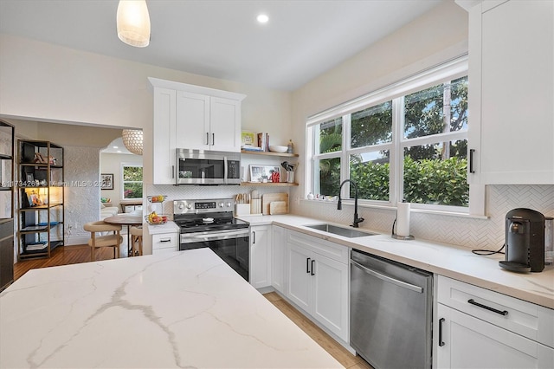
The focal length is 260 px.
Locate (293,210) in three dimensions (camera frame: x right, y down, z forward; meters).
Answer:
(0.23, 0.38, 3.79)

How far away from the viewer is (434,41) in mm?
2029

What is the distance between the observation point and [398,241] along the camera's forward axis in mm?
2006

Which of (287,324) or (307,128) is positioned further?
(307,128)

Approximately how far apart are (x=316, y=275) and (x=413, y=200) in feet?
3.52

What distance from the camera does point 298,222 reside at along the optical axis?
9.89ft

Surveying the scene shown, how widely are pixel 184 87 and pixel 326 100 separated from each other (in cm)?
163

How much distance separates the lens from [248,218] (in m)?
3.29

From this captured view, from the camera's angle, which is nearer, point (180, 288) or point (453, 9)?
point (180, 288)

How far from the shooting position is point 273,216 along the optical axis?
3.54 meters

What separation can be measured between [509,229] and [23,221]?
6.50m

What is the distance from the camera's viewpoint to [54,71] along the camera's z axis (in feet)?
8.75

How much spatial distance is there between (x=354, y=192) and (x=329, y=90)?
4.08ft

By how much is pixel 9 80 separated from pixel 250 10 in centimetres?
240

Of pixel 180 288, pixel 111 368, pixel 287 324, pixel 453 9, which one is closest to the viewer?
pixel 111 368

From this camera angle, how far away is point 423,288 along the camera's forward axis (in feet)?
4.83

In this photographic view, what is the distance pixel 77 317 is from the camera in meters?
0.81

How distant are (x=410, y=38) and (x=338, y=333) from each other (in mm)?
2489

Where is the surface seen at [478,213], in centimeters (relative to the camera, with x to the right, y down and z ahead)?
(134, 19, 177)

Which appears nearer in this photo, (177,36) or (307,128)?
(177,36)

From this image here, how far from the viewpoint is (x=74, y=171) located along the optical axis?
18.5 ft

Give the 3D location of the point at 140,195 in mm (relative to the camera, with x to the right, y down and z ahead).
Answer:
(-4956, 393, 9633)

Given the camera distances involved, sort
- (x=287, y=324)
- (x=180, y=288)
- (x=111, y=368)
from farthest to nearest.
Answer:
1. (x=180, y=288)
2. (x=287, y=324)
3. (x=111, y=368)
